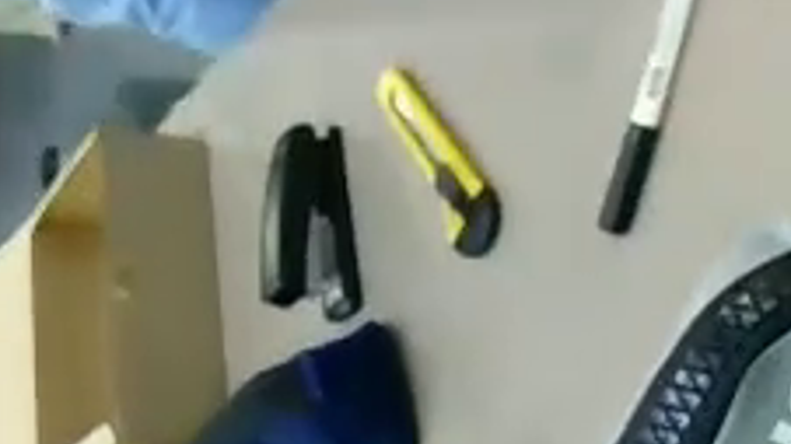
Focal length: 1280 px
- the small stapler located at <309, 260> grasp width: 5.2cm.
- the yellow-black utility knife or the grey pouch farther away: The yellow-black utility knife.
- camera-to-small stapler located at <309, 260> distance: 76.8cm.
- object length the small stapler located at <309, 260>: 9.9cm.
